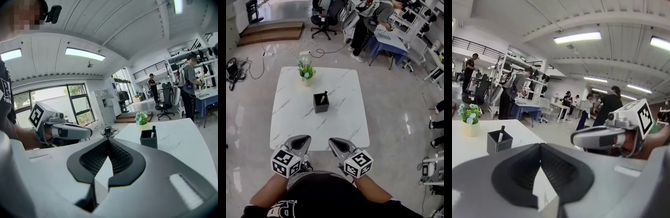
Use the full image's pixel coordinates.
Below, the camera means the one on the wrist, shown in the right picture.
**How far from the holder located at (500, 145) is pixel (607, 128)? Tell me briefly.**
Looks like 1.2ft.

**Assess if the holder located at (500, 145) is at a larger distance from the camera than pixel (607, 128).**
yes

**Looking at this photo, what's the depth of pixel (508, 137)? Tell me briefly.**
1.1ft.

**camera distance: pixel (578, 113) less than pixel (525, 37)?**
no

